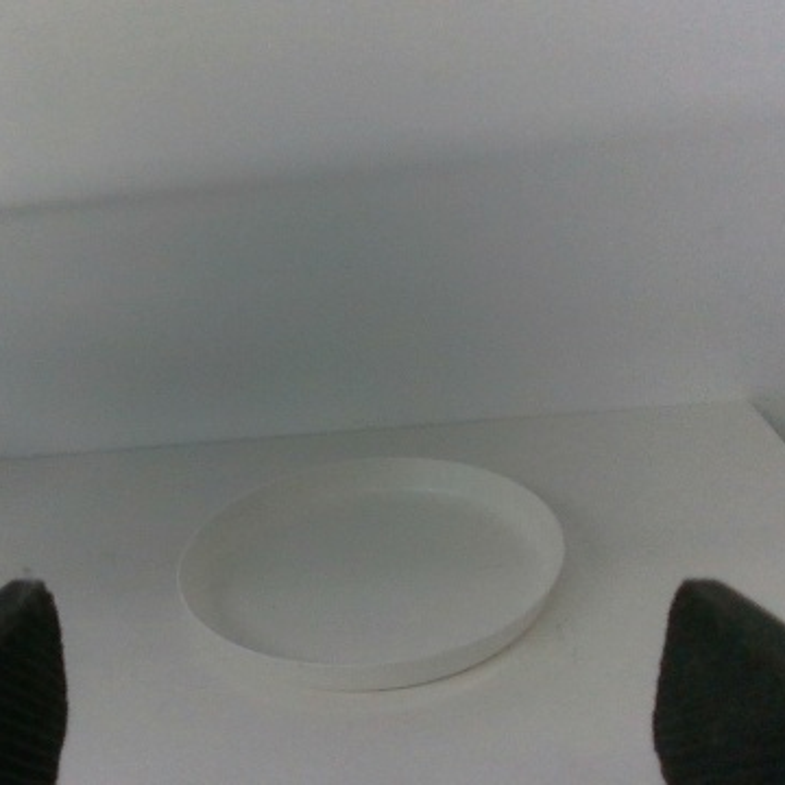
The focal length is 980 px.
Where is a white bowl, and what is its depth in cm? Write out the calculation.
Location: (373, 572)
Edge pixels: (179, 574), (559, 574)
Span in pixels = 559 - 179 = 380 px
Real span ≈ 17.7 cm
Distance from the camera = focal length · real span / span in pixels = 980 · 17.7 / 380 = 45.6 cm
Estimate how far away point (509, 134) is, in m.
0.569
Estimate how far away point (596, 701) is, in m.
0.380
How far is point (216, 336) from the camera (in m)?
0.633
